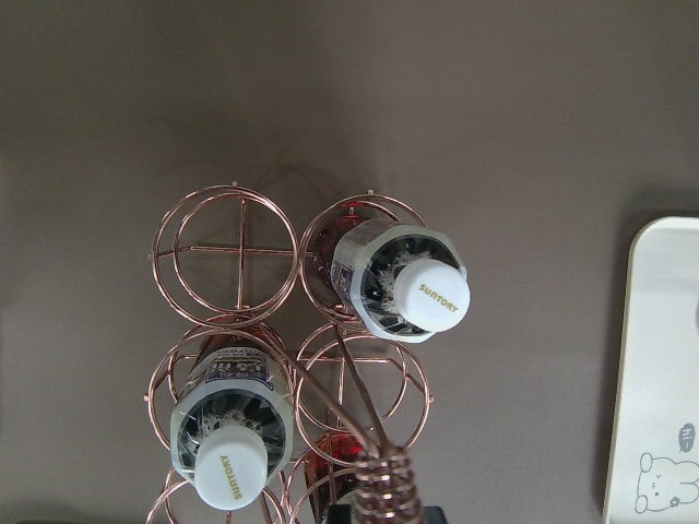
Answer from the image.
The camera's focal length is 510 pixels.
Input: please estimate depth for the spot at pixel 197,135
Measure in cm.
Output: Around 41.1 cm
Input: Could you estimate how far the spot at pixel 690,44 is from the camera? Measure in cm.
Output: Around 43.5 cm
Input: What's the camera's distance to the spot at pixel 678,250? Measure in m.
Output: Around 0.449 m
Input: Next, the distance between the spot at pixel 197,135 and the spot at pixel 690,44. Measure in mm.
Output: Around 427 mm
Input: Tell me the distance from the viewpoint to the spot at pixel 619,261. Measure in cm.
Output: Around 44.8 cm
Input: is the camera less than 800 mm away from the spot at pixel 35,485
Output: Yes
